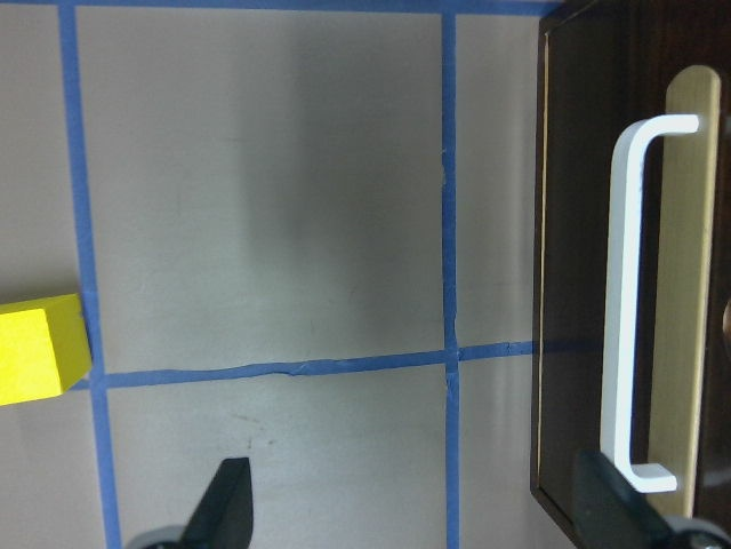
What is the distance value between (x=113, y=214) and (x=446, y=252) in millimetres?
223

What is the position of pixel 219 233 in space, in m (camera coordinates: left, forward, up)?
(0.098, 0.351, 0.028)

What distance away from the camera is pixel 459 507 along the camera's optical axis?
404 mm

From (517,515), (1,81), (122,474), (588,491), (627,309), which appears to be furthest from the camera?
(517,515)

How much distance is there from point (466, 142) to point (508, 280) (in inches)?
4.09

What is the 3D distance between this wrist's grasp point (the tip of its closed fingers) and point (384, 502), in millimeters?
258

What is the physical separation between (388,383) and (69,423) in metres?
0.217

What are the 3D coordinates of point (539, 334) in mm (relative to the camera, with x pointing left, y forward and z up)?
(-125, 386, -42)

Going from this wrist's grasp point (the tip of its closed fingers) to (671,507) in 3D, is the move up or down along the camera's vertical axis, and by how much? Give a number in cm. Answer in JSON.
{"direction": "down", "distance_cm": 4.9}

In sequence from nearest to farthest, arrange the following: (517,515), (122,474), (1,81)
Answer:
(1,81) < (122,474) < (517,515)

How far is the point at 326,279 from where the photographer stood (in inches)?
14.40

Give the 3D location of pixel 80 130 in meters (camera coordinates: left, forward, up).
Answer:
(0.180, 0.330, 0.091)

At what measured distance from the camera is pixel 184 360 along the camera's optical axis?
0.358m

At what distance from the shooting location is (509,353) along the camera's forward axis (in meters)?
0.394

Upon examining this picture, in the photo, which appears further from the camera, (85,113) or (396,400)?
(396,400)

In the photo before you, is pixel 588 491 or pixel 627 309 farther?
pixel 627 309

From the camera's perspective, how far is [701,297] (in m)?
0.223

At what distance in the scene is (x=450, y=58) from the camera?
36.0cm

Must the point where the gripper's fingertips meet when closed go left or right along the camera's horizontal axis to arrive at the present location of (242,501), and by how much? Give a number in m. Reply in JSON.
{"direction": "left", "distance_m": 0.045}

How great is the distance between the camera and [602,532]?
0.128 metres

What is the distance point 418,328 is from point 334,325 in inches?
2.40

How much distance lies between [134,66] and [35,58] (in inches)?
2.25

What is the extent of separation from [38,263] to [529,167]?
0.335 metres

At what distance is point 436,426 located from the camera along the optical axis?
1.287 feet

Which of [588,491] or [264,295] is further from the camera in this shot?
[264,295]

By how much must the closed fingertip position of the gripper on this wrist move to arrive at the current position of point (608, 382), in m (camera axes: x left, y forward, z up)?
(-0.097, 0.082, 0.009)

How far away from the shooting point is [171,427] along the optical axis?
362 millimetres
